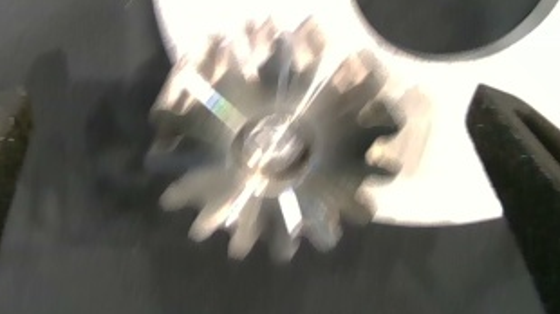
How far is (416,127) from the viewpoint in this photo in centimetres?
11.9

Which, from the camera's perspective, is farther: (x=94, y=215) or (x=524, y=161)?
(x=94, y=215)

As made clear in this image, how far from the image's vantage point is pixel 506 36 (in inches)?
5.98

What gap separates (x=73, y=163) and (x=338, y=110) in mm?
89

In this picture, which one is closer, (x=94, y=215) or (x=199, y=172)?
(x=199, y=172)

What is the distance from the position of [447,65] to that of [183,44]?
65 mm

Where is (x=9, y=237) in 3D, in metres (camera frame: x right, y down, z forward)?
(-0.084, 0.025, 0.174)

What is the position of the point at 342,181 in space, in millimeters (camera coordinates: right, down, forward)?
(11, 5, 117)

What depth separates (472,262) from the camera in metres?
0.183

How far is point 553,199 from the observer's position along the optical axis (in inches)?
3.98

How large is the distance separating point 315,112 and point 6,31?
0.091 m

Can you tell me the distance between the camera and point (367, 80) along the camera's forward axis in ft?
0.364

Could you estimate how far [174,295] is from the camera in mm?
185

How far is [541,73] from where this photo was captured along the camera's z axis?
0.491ft

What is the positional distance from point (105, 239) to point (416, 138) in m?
0.102

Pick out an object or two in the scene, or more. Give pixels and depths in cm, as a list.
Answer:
- gear [277,148]: 11.4 cm

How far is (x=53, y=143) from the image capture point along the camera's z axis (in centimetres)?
16.2
